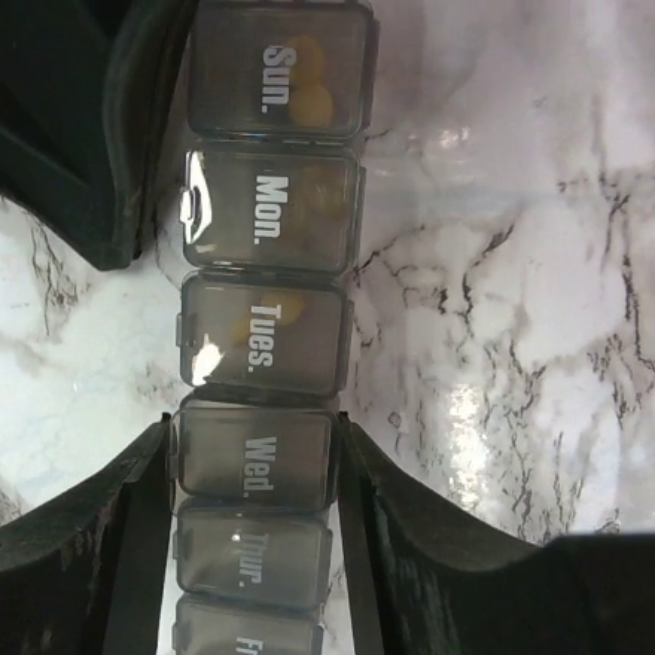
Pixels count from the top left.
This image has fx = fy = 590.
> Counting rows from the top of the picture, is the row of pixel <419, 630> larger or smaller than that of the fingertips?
larger
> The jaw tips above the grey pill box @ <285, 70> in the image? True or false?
false
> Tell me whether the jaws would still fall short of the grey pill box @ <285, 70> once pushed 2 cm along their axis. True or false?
true
